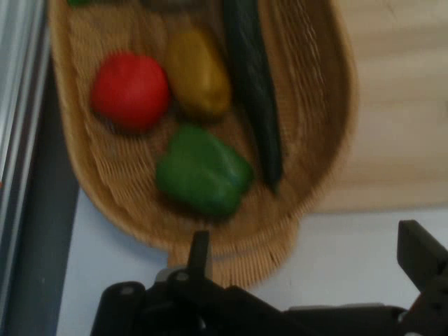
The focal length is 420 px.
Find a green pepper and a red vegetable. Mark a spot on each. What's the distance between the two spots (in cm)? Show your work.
Green pepper: at (203, 175), depth ≈ 37.4 cm
Red vegetable: at (130, 89), depth ≈ 39.5 cm
Gap across the image ≈ 10.5 cm
Depth gap = 39.5 − 37.4 = 2.1 cm
Distance = √(gap across the image² + depth gap²) = √(10.5² + 2.1²) = 10.7 cm
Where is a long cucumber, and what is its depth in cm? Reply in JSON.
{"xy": [255, 90], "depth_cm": 38.5}
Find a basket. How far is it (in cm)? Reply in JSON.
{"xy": [140, 223], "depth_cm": 40.3}
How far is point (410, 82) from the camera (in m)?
0.40
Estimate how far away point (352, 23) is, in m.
0.42
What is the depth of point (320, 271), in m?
0.39
